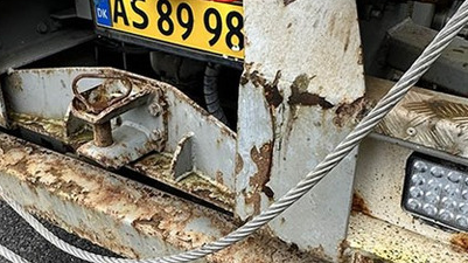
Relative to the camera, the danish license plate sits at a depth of 186 cm.
